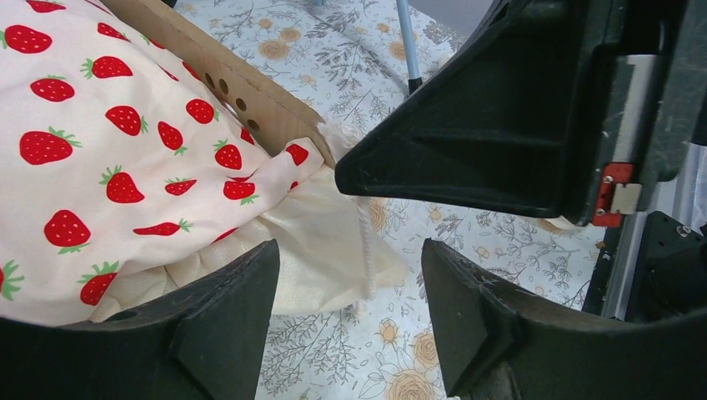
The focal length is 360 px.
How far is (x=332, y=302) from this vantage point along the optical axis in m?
0.20

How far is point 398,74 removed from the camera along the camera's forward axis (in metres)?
0.49

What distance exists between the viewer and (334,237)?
7.76 inches

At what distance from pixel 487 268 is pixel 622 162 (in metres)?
0.28

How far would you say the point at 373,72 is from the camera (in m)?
0.48

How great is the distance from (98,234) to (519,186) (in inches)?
6.70

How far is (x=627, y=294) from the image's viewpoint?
378 mm

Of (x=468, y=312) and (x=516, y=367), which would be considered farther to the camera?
(x=468, y=312)

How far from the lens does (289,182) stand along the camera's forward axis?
0.664ft

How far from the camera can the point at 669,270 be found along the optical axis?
0.36 meters

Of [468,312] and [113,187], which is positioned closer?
[468,312]

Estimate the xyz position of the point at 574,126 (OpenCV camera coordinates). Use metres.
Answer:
(0.067, -0.024, 0.108)

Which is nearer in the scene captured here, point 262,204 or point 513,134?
point 513,134

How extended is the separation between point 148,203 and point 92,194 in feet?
0.08

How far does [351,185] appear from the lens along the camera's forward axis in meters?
0.14

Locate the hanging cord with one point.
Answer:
(364, 251)

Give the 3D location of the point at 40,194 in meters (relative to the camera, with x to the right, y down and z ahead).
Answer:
(-0.124, -0.004, 0.140)

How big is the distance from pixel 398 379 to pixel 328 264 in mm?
162
